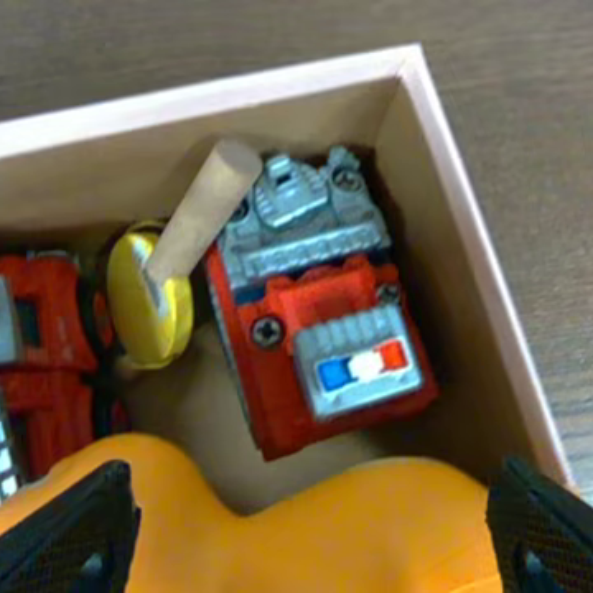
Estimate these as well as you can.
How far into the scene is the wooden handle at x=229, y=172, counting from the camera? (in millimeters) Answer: 152 millimeters.
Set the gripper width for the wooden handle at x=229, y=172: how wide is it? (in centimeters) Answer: 1.4 centimeters.
